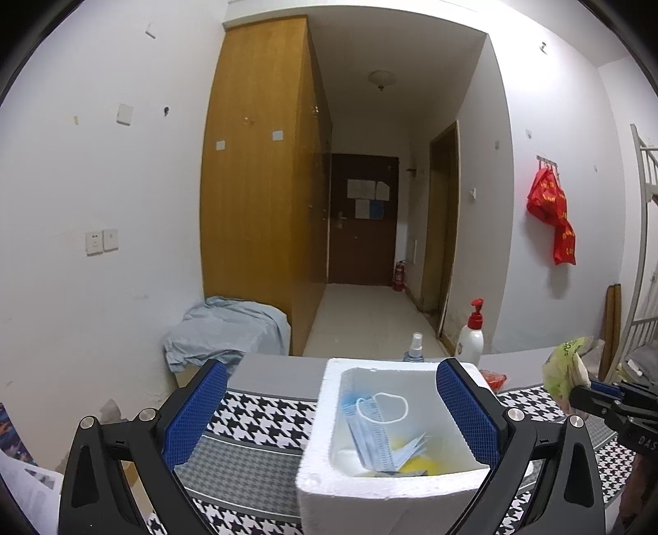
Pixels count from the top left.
### distance camera the white foam box @ column 312, row 452
Approximately 0.15 m.

### How far is pixel column 405, row 313 from where the picture was taken?
I'd say 2.90 m.

### I want the one farther from the camera, pixel column 197, row 254 or pixel column 321, row 233.
Pixel column 321, row 233 lies farther out.

### For this image, is pixel column 260, row 438 less than 0.48 m away from the camera?
yes

### how about pixel column 454, row 212, is it farther than 1.6 m from the camera
yes

### From this vantage point, how far off is pixel column 378, row 480?
Depth: 0.13 m.

